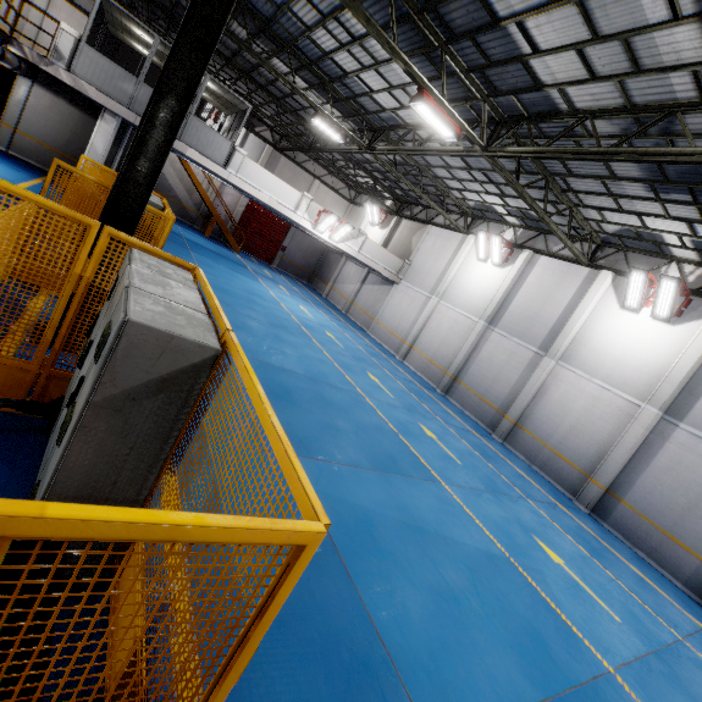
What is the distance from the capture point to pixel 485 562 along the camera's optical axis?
21.5 feet

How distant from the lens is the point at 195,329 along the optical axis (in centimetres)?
285

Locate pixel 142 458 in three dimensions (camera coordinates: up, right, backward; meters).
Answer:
(-0.76, -1.48, -2.83)

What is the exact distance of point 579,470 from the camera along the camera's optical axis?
13652mm

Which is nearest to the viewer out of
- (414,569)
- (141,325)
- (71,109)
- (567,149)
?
(141,325)

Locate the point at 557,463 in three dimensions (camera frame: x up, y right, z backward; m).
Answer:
(-4.19, 7.71, -14.30)

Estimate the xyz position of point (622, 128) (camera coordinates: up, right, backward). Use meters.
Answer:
(5.31, 6.49, -9.13)

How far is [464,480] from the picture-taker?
31.9ft

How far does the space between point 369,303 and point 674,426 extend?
18773 mm

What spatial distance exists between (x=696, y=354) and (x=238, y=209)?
29086mm

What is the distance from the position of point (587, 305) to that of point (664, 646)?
11338 millimetres

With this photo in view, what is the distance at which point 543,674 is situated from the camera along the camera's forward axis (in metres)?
4.78

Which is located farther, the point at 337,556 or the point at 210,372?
the point at 337,556

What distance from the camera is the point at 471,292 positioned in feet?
66.3

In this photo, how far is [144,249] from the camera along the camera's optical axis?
4.37 m

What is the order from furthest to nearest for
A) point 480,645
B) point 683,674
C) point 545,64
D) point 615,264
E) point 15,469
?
1. point 615,264
2. point 545,64
3. point 683,674
4. point 480,645
5. point 15,469

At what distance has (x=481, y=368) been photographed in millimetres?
18235

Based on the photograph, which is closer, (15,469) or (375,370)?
(15,469)

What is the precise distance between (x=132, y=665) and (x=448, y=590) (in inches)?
167

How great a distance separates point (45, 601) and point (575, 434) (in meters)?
15.8

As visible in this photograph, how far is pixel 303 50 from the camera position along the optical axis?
576 inches

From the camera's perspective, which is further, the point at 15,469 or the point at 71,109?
the point at 71,109

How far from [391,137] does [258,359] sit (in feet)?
44.0
